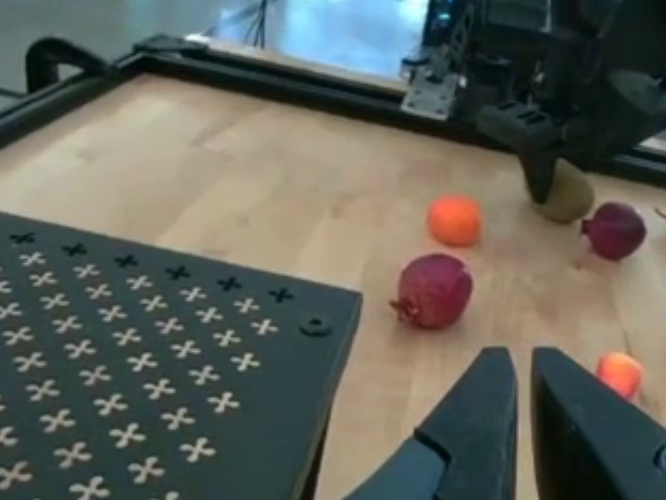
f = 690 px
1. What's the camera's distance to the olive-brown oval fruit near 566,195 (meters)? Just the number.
0.603
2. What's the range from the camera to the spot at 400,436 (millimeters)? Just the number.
357
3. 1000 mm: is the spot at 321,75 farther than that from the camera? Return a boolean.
False
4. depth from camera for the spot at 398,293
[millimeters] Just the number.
442
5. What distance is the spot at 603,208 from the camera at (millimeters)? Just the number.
552
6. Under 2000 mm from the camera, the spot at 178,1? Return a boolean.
False
